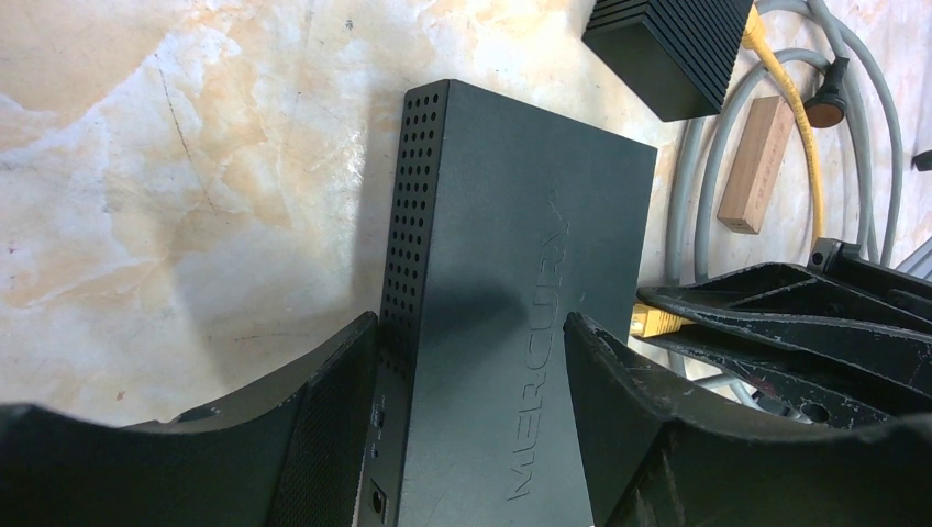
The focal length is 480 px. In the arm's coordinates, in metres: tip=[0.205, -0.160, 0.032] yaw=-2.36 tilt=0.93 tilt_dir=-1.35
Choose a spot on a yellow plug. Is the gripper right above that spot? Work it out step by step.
Yellow plug: at (655, 323)
Where the gripper would land: (473, 325)
Gap right in the picture ≈ 0.106 m
Gap up in the picture ≈ -0.015 m
Picture right, in the arm's axes = (cos(yaw), sin(yaw)) = (cos(-2.36), sin(-2.36)) = (-0.710, -0.704)
Picture up, in the arm's axes = (-sin(yaw), cos(yaw)) = (0.704, -0.710)
Move = gap right · picture right + gap up · picture up = 0.106 · (-0.710, -0.704) + (-0.015) · (0.704, -0.710) = (-0.086, -0.064) m
Goal = tip + move = (0.205, -0.160) + (-0.086, -0.064) = (0.119, -0.224) m
Length of the move = √((-0.086)² + (-0.064)²) = 0.107 m
Lined up (within 0.02 m)? 0.107 ≥ 0.02, so no
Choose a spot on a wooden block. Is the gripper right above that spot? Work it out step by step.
Wooden block: at (765, 137)
Where the gripper would land: (473, 325)
Gap right in the picture ≈ 0.203 m
Gap up in the picture ≈ 0.076 m
Picture right, in the arm's axes = (cos(yaw), sin(yaw)) = (cos(-2.36), sin(-2.36)) = (-0.710, -0.704)
Picture up, in the arm's axes = (-sin(yaw), cos(yaw)) = (0.704, -0.710)
Move = gap right · picture right + gap up · picture up = 0.203 · (-0.710, -0.704) + 0.076 · (0.704, -0.710) = (-0.091, -0.197) m
Goal = tip + move = (0.205, -0.160) + (-0.091, -0.197) = (0.114, -0.357) m
Length of the move = √((-0.091)² + (-0.197)²) = 0.217 m
Lined up (within 0.02 m)? 0.217 ≥ 0.02, so no
